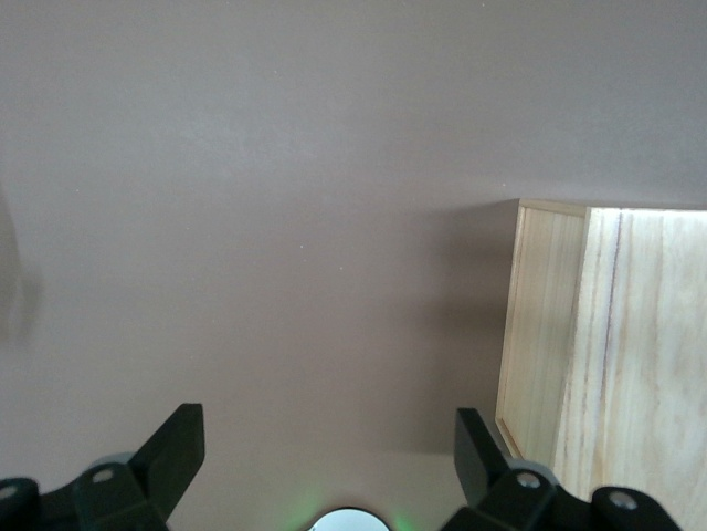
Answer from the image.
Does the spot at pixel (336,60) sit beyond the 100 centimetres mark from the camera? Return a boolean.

false

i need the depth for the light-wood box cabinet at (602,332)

roughly 42 centimetres

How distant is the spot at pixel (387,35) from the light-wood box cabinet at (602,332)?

roughly 46 centimetres

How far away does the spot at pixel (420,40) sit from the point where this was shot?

roughly 57 centimetres

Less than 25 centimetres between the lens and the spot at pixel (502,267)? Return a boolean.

false

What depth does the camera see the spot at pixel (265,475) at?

roughly 72 centimetres

